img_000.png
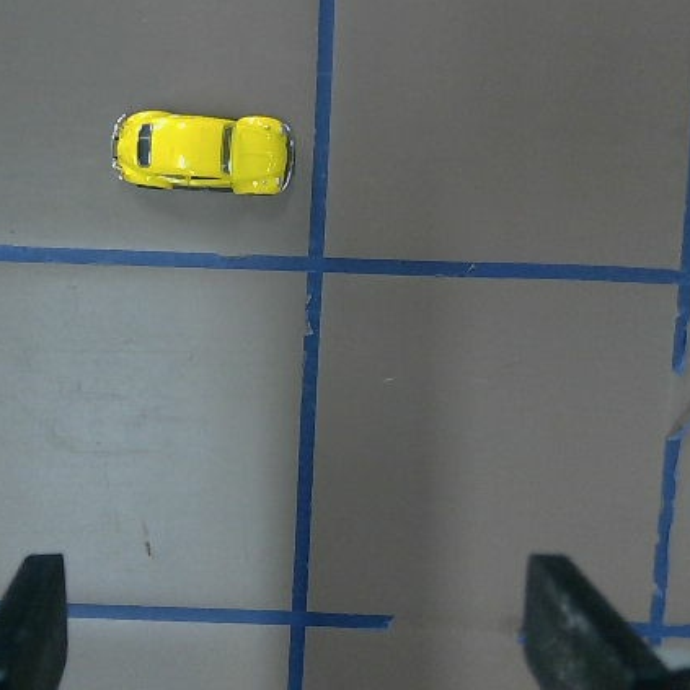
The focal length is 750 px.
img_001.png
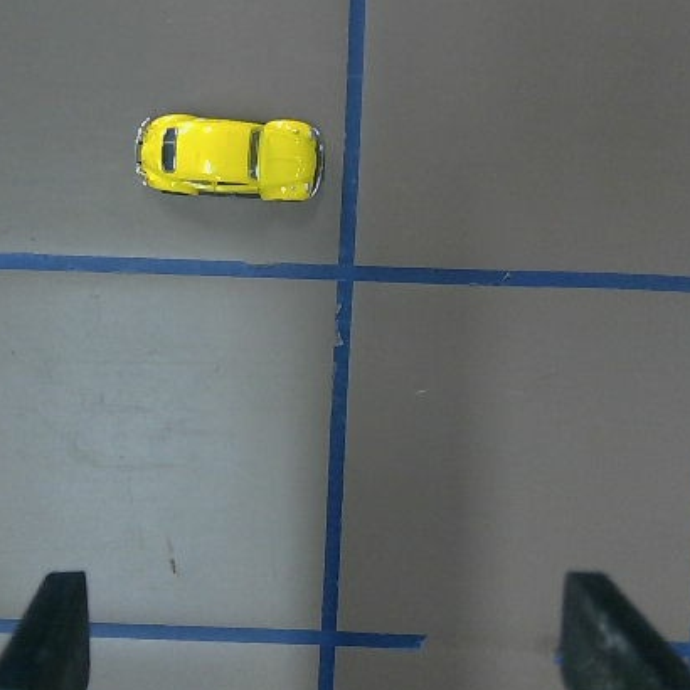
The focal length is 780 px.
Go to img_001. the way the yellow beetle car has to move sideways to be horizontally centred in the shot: right.
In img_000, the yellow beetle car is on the left.
